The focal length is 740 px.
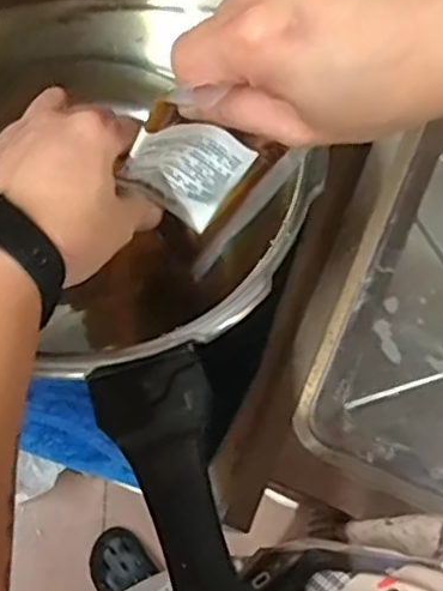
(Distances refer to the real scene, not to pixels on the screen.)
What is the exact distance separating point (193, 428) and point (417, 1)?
0.220 metres

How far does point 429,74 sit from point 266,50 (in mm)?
56

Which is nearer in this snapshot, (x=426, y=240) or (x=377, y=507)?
(x=377, y=507)

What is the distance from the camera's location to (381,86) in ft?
0.913

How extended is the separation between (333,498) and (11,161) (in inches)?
14.63

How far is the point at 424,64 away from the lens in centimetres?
27.2

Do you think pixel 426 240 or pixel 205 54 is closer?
pixel 205 54

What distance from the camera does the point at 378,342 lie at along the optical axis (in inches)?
36.63

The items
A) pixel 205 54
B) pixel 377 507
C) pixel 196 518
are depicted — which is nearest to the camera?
pixel 205 54

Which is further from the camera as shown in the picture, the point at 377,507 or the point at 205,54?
the point at 377,507

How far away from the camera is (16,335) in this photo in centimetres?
31.1

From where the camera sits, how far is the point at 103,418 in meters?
0.393

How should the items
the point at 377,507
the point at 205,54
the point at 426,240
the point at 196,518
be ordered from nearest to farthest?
the point at 205,54
the point at 196,518
the point at 377,507
the point at 426,240

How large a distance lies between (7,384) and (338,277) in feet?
1.151

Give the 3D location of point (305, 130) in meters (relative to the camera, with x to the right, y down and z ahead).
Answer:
(0.031, -0.062, 0.300)

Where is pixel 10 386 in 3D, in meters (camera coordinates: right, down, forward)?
(-0.088, 0.038, 0.298)

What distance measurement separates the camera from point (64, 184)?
0.355 meters

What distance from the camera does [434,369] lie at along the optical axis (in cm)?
93.1

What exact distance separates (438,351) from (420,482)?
13.88 inches

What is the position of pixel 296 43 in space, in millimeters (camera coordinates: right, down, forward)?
(24, -85, 270)

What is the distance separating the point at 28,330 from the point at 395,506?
1.264 feet

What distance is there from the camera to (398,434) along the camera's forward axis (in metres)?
0.899

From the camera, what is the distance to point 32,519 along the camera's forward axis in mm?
1289
